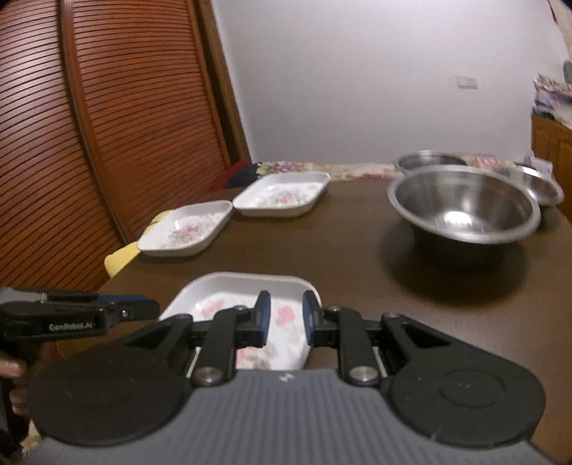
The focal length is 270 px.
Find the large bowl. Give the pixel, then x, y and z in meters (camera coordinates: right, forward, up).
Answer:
[464, 207], at (0.225, 0.280, 0.034)

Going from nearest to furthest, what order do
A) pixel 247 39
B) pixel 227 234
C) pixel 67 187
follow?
pixel 227 234, pixel 67 187, pixel 247 39

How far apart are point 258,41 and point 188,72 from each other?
46.60 inches

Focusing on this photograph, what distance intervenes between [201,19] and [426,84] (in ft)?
5.203

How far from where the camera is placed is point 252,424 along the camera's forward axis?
0.136 feet

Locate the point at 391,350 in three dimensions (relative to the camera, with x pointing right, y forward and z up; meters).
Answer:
(0.033, 0.073, -0.037)

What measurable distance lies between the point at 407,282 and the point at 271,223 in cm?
22.7

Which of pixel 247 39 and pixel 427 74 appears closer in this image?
pixel 427 74

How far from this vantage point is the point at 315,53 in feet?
5.586

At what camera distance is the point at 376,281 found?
0.243 meters

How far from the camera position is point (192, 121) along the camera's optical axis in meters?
1.087

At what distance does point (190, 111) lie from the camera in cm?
106.9

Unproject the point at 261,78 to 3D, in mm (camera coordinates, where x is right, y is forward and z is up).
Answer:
(-231, 1981, 1354)

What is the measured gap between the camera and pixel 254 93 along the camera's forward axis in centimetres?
208.4

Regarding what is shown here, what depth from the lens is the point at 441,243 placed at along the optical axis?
0.669 feet

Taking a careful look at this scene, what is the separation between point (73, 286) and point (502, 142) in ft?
8.894

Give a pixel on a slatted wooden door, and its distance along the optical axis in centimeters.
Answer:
(107, 143), 72.0 centimeters

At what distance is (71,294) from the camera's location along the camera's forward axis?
184 mm

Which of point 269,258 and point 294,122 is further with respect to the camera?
point 294,122
